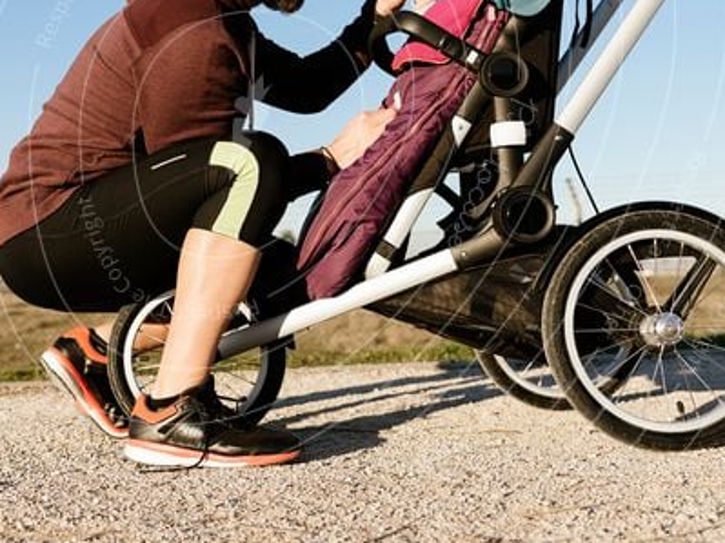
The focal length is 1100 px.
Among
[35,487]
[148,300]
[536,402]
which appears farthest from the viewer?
[536,402]

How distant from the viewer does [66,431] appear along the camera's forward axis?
426 cm

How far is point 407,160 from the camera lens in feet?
11.8

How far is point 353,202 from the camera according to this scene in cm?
360

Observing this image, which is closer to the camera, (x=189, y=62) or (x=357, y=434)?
(x=189, y=62)

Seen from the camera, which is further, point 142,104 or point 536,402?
point 536,402

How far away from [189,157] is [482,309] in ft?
3.60

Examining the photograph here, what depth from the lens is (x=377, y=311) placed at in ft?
12.3

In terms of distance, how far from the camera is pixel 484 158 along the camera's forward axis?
3.76m

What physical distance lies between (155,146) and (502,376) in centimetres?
181

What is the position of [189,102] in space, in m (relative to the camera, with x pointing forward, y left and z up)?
(3.32, 0.53, 0.52)

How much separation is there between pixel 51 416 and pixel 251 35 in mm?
2041

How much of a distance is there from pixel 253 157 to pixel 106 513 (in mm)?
1110

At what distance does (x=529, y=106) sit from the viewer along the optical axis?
3.63 meters

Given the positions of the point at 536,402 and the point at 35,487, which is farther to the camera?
the point at 536,402

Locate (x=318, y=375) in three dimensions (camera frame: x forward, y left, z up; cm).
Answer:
(609, 24, -56)

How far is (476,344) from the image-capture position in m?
3.85

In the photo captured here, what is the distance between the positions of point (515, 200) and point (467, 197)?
36cm

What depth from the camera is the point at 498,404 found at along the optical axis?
4.77 m

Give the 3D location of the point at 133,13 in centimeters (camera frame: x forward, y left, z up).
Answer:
(335, 72, 81)

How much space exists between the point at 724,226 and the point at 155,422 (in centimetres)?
189

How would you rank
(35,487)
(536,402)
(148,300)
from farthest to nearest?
(536,402)
(148,300)
(35,487)

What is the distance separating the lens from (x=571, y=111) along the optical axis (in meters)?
3.65
